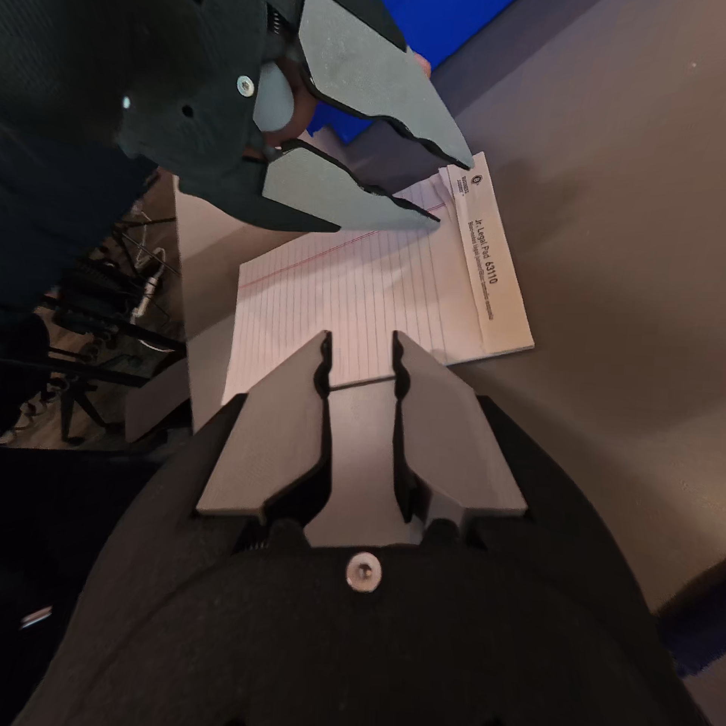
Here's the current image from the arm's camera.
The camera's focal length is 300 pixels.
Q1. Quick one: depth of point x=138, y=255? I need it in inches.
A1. 81.6 inches

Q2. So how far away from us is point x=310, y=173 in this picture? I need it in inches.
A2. 5.4 inches

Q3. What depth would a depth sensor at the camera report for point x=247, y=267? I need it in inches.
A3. 10.6 inches

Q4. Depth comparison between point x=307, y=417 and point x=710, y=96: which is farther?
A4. Point x=710, y=96

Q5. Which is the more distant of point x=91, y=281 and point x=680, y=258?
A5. Point x=91, y=281

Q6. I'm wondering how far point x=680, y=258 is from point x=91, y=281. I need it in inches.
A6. 91.1 inches

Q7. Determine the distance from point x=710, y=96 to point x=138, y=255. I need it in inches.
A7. 103.8 inches

